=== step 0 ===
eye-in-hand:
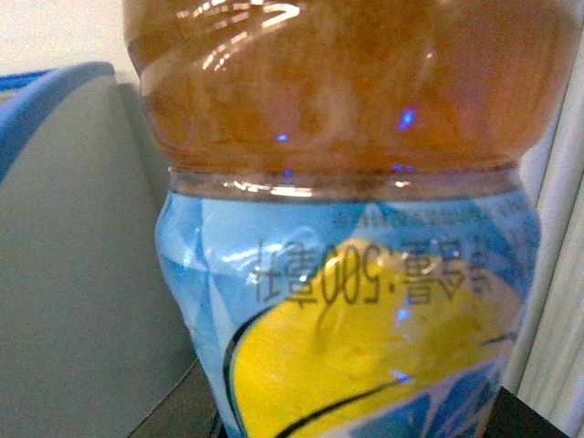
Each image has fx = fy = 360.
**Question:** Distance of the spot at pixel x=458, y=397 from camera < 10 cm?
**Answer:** Yes.

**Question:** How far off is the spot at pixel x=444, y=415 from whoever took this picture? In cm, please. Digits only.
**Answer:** 7.1

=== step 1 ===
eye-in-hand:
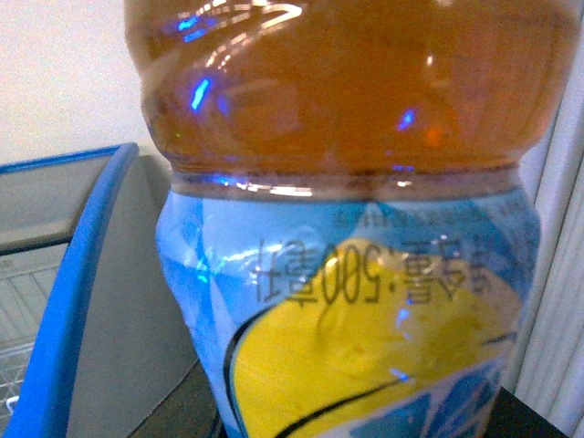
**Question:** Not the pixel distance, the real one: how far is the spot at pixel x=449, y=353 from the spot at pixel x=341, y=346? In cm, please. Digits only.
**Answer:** 2.5

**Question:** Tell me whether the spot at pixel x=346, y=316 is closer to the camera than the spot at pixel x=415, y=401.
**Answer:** No.

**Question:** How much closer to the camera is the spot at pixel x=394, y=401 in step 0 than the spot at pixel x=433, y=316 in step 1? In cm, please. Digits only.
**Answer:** 2.7

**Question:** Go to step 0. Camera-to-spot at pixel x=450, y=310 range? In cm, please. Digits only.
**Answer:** 9.7

